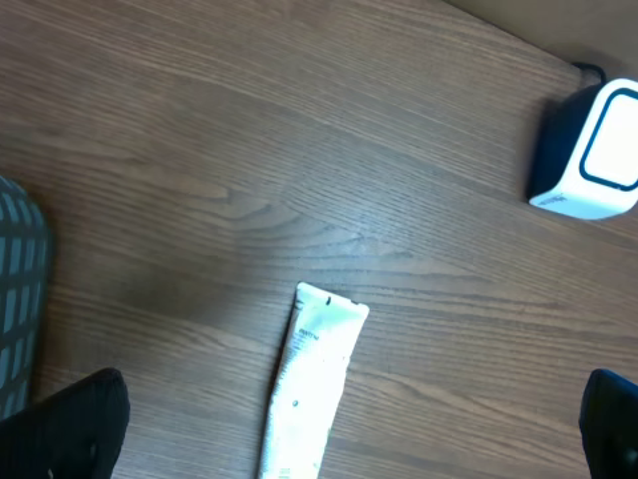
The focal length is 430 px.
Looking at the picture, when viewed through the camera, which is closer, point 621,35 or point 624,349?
point 621,35

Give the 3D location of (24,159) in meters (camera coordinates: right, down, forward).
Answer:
(-0.241, -0.066, 0.368)

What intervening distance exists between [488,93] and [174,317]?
0.38 meters

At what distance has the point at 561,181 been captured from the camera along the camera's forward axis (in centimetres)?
38.6

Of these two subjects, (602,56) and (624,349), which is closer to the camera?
(602,56)

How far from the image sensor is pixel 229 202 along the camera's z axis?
39.4 centimetres

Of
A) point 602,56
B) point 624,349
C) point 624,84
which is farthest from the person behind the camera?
point 624,349

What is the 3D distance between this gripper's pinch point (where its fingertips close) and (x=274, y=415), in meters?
0.31

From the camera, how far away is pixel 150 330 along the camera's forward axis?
1.259 feet

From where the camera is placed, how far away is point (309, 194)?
1.331 feet

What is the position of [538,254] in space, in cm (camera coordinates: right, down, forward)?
(23.5, 1.6, 44.5)

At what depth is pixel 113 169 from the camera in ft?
1.24

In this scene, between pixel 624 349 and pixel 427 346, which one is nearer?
pixel 427 346

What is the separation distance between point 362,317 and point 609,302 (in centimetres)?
29.0

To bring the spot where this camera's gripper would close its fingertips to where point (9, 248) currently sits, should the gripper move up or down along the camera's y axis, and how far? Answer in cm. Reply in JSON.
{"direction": "up", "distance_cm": 2.9}

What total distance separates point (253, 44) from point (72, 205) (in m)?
0.21

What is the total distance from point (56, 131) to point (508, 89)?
0.43m

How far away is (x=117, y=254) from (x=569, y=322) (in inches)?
18.02

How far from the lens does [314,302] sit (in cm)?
39.9

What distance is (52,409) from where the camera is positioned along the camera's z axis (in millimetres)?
75

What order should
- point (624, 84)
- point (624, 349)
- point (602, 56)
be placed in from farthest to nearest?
point (624, 349) > point (602, 56) > point (624, 84)

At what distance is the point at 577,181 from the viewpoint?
0.38 meters

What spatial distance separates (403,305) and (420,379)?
77 mm

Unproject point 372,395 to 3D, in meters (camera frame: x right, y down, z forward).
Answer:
(0.053, 0.151, 0.415)

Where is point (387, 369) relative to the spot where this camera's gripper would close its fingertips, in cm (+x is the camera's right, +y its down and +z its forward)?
(6.2, 9.3, 32.3)

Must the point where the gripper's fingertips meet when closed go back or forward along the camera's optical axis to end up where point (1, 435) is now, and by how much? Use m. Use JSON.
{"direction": "back", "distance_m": 0.027}

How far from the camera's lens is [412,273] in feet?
1.39
